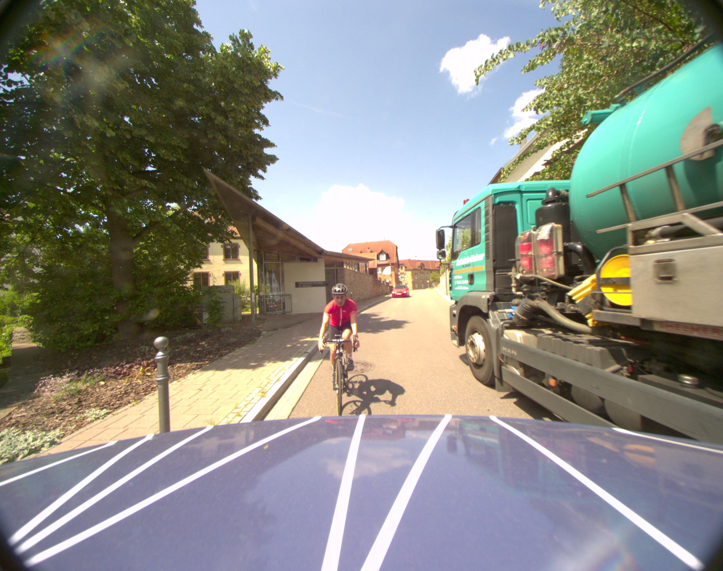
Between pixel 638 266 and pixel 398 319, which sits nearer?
pixel 638 266

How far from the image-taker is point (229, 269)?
95.0 ft

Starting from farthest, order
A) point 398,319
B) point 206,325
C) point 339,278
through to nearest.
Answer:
point 339,278 → point 398,319 → point 206,325

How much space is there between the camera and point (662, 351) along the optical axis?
1.57 m

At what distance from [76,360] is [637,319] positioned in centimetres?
1051

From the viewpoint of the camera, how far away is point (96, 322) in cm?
728

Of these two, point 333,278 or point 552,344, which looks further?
point 333,278

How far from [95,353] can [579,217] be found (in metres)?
10.6

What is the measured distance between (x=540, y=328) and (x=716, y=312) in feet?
4.35

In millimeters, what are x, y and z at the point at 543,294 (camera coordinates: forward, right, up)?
(2466, 1755, -57)

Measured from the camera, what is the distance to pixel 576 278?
2.30m

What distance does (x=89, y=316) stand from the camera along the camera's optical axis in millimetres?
8291

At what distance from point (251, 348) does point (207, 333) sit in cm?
312

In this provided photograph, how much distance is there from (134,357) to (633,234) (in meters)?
8.93

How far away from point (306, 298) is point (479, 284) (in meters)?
11.9

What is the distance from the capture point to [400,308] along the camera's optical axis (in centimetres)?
1694

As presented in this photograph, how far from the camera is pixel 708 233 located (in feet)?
4.95

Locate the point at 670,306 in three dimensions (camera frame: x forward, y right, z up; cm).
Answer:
(153, 186, -11)

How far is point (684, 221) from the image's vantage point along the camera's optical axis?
5.22 ft

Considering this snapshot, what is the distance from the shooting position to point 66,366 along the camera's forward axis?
602cm

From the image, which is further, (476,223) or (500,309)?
(476,223)

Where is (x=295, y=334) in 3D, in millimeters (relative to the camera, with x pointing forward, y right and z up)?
(8545, -2260, -1543)

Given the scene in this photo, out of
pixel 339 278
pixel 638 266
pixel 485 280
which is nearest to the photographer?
pixel 638 266
